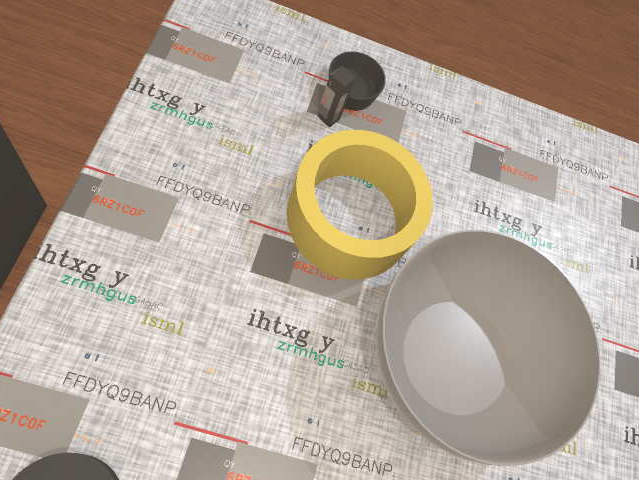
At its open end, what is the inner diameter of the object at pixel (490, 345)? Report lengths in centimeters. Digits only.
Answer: 14.9
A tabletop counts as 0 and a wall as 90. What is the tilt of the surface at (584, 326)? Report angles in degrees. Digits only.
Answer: 87
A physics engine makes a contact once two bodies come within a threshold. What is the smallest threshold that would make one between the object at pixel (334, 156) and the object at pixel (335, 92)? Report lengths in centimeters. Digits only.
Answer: 3.2
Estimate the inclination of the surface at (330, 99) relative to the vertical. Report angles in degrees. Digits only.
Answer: 0
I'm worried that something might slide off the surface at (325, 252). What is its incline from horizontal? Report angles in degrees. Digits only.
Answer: 90
